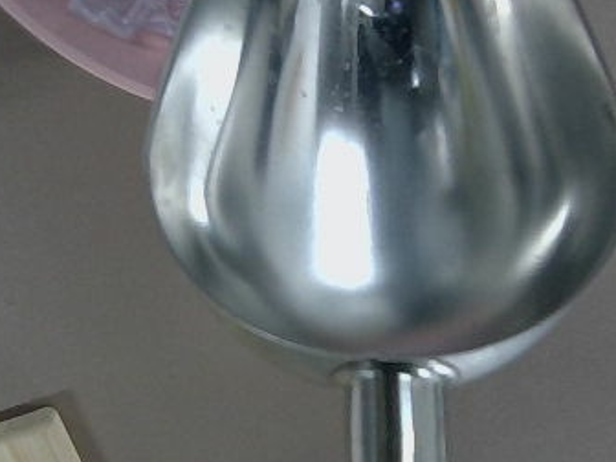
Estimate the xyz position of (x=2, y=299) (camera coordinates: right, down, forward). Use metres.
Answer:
(-0.129, 0.029, 0.360)

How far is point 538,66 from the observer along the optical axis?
11.2 cm

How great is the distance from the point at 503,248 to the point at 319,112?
2.9 centimetres

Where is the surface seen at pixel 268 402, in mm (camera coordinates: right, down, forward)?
(-18, 80, 391)

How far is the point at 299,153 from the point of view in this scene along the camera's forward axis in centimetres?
10.8

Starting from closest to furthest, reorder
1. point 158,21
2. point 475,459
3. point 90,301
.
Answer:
point 158,21, point 90,301, point 475,459

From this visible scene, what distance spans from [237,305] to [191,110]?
0.090 ft

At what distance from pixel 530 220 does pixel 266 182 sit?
3.4 centimetres

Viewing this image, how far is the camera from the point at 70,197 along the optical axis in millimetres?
350

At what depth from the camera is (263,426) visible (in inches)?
15.53

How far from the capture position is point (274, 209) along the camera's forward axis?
109 millimetres

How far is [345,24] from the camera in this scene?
109mm

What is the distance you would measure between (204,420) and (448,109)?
1.012 ft

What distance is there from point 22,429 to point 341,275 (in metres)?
0.300

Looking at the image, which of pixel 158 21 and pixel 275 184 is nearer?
pixel 275 184

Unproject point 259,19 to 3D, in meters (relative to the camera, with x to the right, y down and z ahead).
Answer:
(-0.006, -0.028, 0.113)

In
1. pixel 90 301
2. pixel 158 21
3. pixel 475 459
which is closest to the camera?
pixel 158 21

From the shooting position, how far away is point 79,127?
34.1 cm

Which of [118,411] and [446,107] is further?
[118,411]

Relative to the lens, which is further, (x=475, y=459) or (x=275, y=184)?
(x=475, y=459)

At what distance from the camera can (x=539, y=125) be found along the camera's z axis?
11.0cm

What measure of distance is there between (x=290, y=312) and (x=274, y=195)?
0.60 inches

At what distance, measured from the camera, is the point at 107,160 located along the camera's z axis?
0.346 metres
